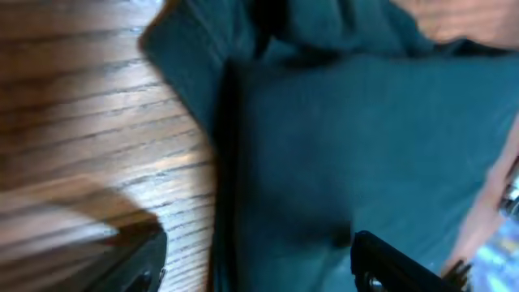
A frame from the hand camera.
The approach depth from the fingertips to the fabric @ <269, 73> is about 0.8 inches.
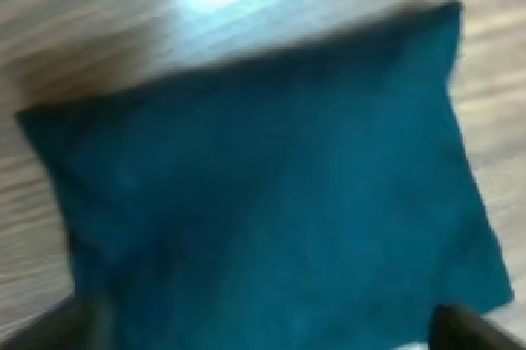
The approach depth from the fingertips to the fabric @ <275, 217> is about 5.1 inches.
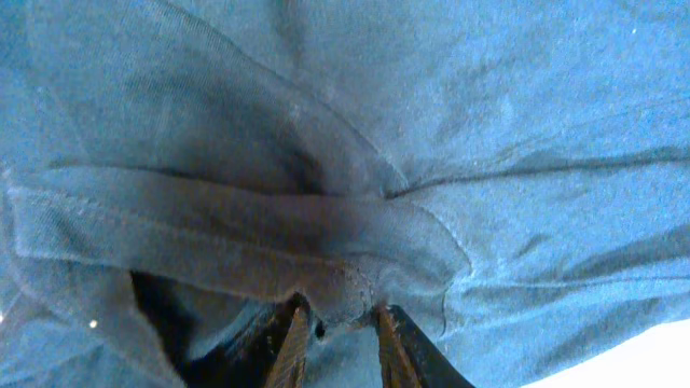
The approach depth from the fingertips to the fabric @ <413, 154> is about 1.7 inches.
